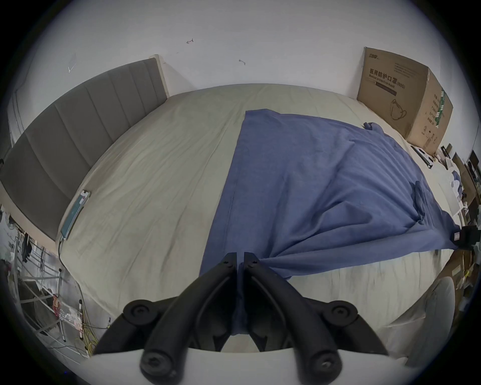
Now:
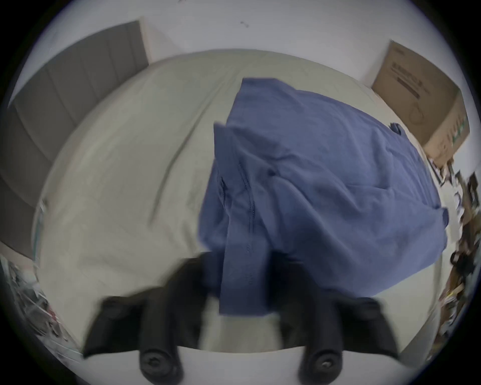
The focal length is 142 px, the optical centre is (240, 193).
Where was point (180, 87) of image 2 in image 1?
[205, 117]
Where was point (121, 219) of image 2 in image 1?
[180, 183]
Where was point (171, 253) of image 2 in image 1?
[214, 193]
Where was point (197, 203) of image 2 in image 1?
[228, 171]
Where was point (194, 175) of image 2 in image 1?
[225, 160]
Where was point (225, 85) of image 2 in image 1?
[236, 115]
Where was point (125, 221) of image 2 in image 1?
[183, 184]
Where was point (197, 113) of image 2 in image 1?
[221, 132]
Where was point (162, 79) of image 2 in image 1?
[189, 111]
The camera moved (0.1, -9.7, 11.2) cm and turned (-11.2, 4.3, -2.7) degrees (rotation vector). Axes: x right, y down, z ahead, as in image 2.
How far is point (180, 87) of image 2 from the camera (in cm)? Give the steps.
In image 1: (205, 117)
Lens distortion: too large to triangulate
Depth ≈ 23.7 cm
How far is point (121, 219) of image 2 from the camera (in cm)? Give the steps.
In image 1: (180, 183)
Lens distortion: too large to triangulate
Depth ≈ 11.6 cm
